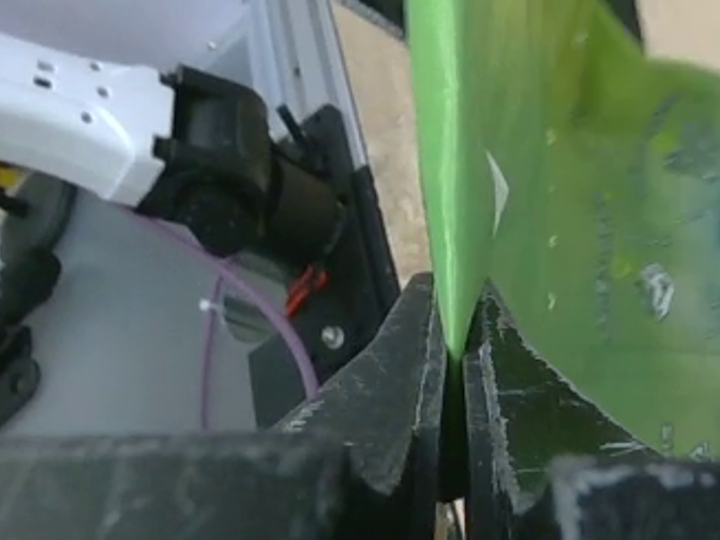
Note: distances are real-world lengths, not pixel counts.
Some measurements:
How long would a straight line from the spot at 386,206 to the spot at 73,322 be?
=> I'd say 13.9 in.
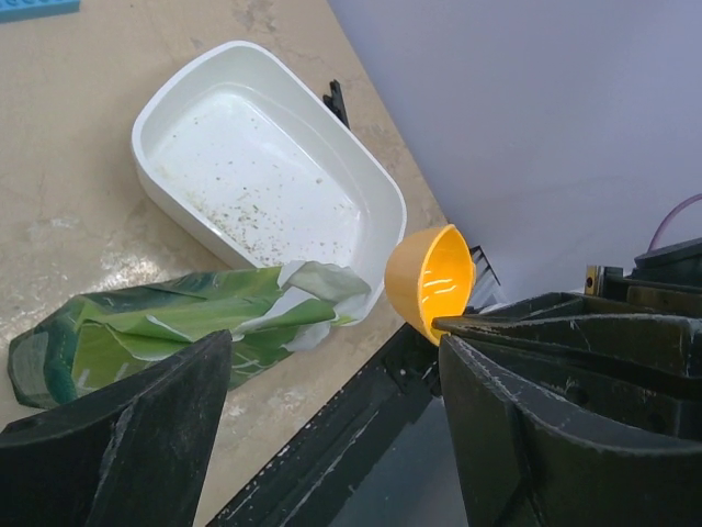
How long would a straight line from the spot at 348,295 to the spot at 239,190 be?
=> I'd say 11.5 in.
